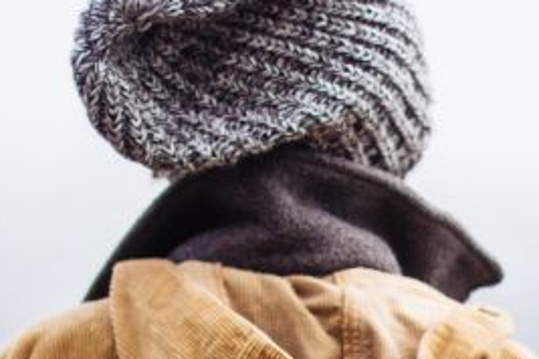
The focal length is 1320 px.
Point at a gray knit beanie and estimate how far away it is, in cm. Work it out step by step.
Location: (251, 53)
Edges: (77, 41), (424, 61)
Size in the image = √((424 − 77)² + (61 − 41)²) = 348 px
Physical size ≈ 26.4 cm
Depth = focal length × physical size ÷ size in the image = 1320 × 26.4 ÷ 348 = 100.1 cm
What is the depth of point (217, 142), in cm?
97.1
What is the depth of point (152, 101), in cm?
100.0
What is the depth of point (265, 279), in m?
0.956
